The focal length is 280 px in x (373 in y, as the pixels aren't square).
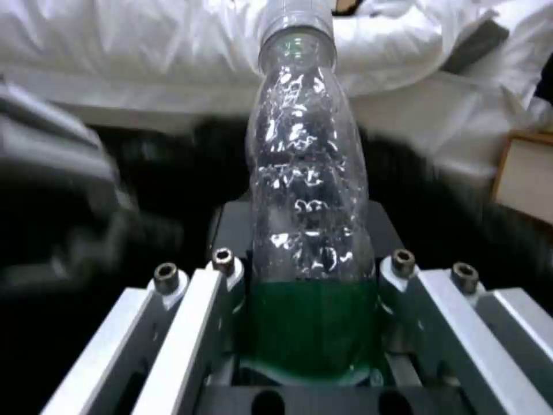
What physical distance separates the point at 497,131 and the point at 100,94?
0.983 m

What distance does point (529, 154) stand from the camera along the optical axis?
72.8 centimetres

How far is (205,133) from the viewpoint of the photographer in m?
0.588

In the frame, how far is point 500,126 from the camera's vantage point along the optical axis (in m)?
0.785

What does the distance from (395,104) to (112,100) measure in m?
0.608

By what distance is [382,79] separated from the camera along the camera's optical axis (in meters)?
0.628

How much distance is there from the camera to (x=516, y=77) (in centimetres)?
81.0

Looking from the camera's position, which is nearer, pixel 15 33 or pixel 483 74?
pixel 15 33

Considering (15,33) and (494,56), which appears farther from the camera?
(494,56)

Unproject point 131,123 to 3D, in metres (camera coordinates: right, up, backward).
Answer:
(-0.288, 0.124, -0.543)

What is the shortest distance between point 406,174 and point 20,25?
83.5 cm

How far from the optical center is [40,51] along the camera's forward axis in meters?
0.460

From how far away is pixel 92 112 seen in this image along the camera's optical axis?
1.680 feet

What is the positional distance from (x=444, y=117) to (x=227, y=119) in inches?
22.52

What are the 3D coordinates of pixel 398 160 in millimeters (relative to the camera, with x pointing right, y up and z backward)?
(313, 94, -729)

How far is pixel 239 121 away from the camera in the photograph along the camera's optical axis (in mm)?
577

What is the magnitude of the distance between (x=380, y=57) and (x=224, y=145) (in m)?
0.372

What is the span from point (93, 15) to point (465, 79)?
2.850 ft

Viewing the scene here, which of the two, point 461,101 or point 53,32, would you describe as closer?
point 53,32

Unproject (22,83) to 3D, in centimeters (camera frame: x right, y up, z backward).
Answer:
(-43.5, 16.0, -47.0)

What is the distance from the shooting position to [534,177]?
0.717 m
